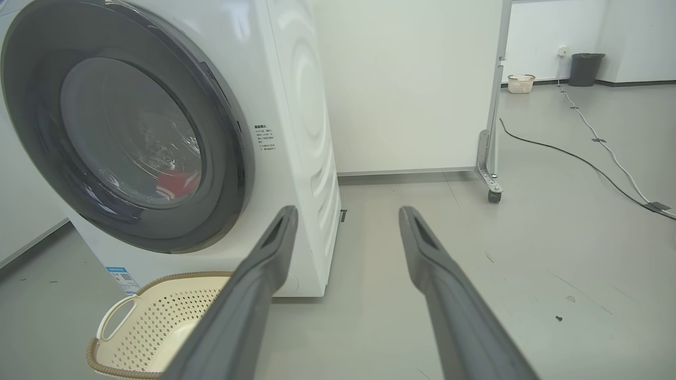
Prompt: How far does the surface at (313, 280) lie from the point of view of this shot? (Unit: centimeters)
Response: Approximately 63.0 cm.

Prompt: Straight-line distance, the surface at (111, 70) to the surface at (132, 210)? (Unit: centimeters)
Response: Approximately 27.2 cm.

Prompt: How much larger is the depth of the surface at (599, 19) than that of the surface at (392, 41)? (Unit: centimeters)
Response: Approximately 118.3 cm.

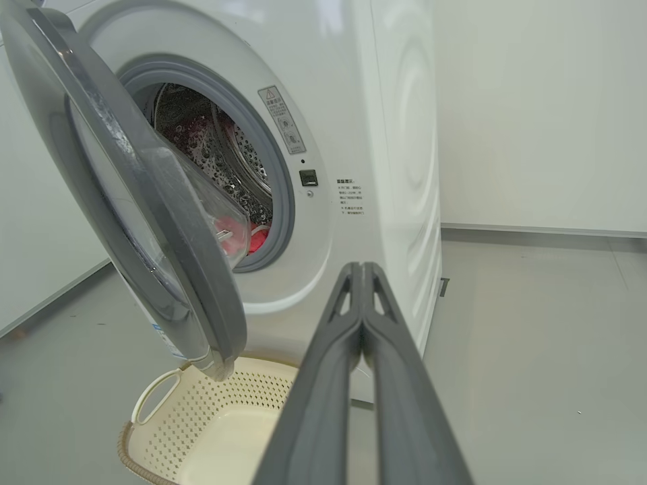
Prompt: How far does the surface at (374, 230) lie from the point of view of this shot? (Unit: centimeters)
Response: Approximately 40.4 cm.

Prompt: Straight-line distance, the surface at (49, 286) to the surface at (481, 144)? (Unit: centimeters)
Response: Approximately 139.2 cm.

Prompt: How much larger is the depth of the surface at (49, 286) than that of the surface at (100, 354)? (Unit: centimeters)
Response: Approximately 19.7 cm.

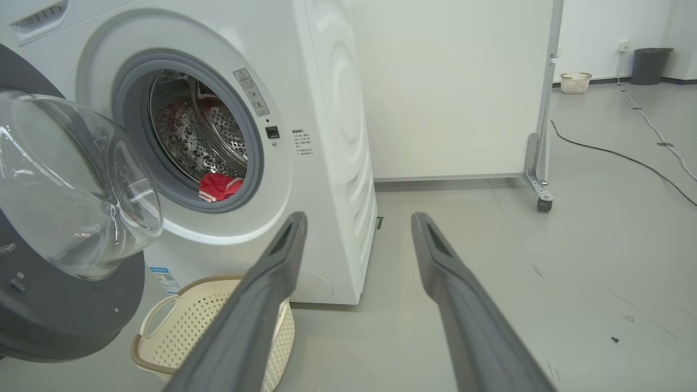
Prompt: How far does the surface at (489, 227) lie from the point of view of this shot? (Unit: centimeters)
Response: Approximately 89.1 cm.

Prompt: Straight-line distance, the surface at (604, 317) to the surface at (230, 169)? (Unit: centimeters)
Response: Approximately 94.7 cm.

Prompt: How much larger is the depth of the surface at (352, 234) than that of the surface at (298, 69)? (Unit: centimeters)
Response: Approximately 21.1 cm.

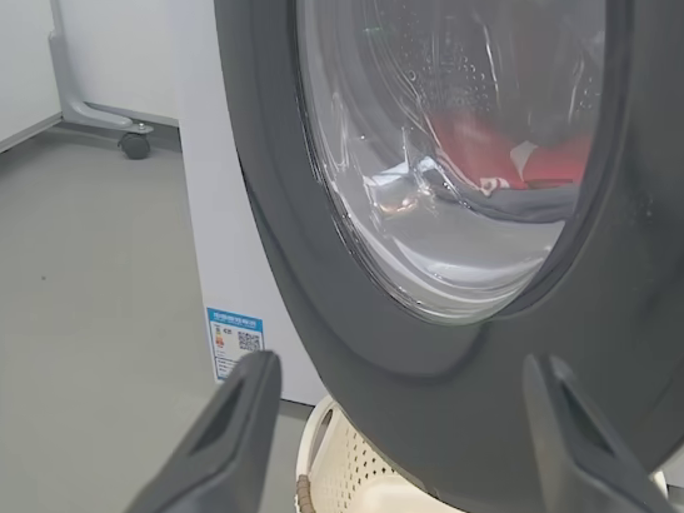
Prompt: How far does the surface at (93, 99) lie from the point of view of this shot? (Unit: centimeters)
Response: Approximately 141.2 cm.

Prompt: Straight-line distance, the surface at (93, 99) to the surface at (215, 235)? (Unit: centimeters)
Response: Approximately 94.8 cm.

Prompt: How much larger is the depth of the surface at (74, 24) than that of the surface at (101, 244)? (Unit: centimeters)
Response: Approximately 27.4 cm.

